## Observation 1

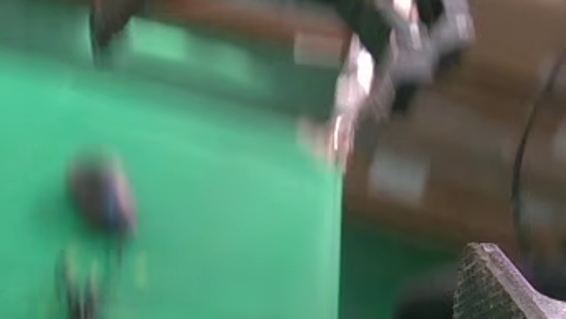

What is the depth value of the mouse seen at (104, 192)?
51.2cm
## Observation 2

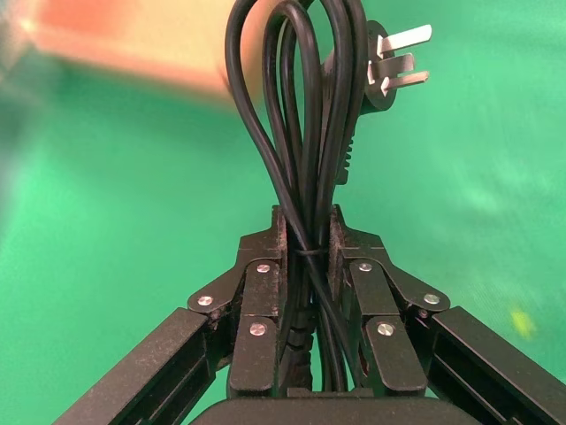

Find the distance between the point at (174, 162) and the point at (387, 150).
15.9cm
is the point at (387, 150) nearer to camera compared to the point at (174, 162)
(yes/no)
yes
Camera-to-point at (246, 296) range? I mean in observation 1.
49.1cm
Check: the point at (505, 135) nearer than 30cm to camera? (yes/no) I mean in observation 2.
yes
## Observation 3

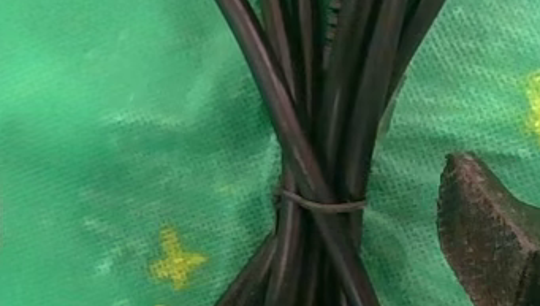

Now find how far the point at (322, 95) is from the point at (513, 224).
4.2cm
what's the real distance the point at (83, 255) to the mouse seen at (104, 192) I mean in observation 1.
5.3cm
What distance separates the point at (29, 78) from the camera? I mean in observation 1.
61.0cm
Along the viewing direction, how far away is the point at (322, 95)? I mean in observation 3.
13.8cm
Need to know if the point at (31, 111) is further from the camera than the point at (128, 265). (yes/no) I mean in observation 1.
yes
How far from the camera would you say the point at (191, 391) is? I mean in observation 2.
9.7cm
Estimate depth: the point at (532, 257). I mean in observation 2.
21.7cm
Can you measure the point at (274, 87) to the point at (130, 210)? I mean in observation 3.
5.3cm
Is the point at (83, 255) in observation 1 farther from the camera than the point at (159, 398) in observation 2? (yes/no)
yes
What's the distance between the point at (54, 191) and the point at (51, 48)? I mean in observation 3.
3.5cm
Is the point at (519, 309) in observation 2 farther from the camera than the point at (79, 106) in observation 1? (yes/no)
no
